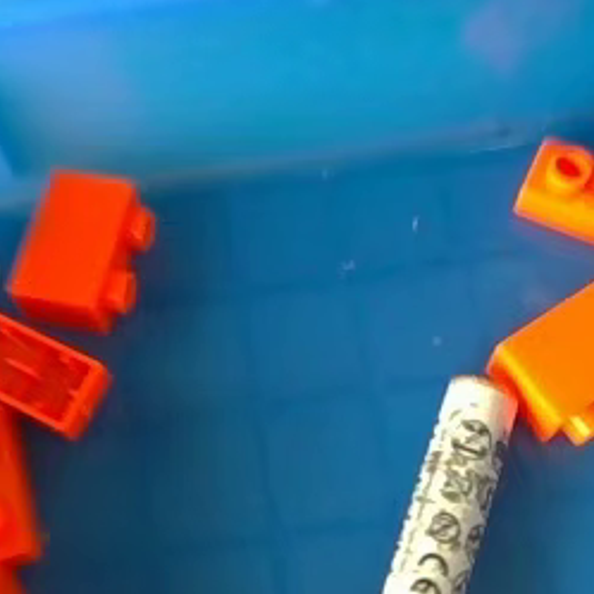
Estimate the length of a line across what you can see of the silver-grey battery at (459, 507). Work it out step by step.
Physical size ≈ 1.4 cm
Edges: (413, 493), (488, 517)
Apparent size = √((488 − 413)² + (517 − 493)²) = 79 px
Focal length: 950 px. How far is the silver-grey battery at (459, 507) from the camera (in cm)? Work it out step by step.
Depth = focal length × physical size ÷ apparent size = 950 × 1.4 ÷ 79 = 16.8 cm
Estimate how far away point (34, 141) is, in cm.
21.3
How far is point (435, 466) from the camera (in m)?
0.182
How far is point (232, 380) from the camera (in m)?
0.198
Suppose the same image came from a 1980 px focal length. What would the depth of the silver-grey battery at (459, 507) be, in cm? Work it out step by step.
Depth = focal length × physical size ÷ apparent size = 1980 × 1.4 ÷ 79 = 35.1 cm
